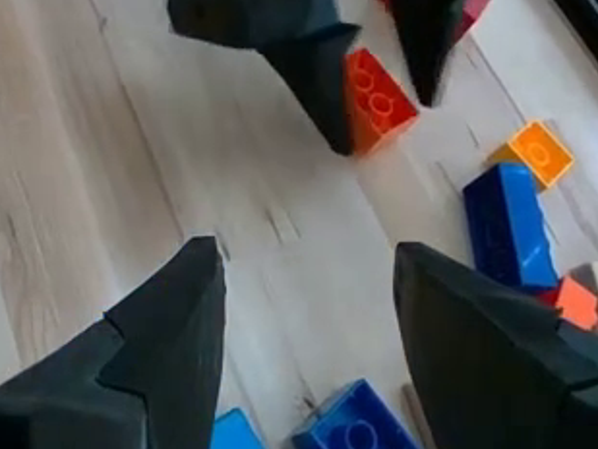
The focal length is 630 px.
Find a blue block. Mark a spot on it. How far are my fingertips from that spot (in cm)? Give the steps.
Where the fingertips would meet: pixel (316, 264), depth ≈ 10.9 cm
Blue block: pixel (502, 194), depth ≈ 31.0 cm
Ahead = object depth − fingertip depth = 31.0 − 10.9 = 20.1 cm
Right of the fingertips ≈ 11.1 cm
Down from the fingertips ≈ 0.0 cm
Distance = √(ahead² + right² + down²) = √(20.1² + 11.1² + 0.0²) = 23.0 cm
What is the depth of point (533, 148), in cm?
34.3
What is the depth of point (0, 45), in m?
0.297
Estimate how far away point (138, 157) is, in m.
0.291
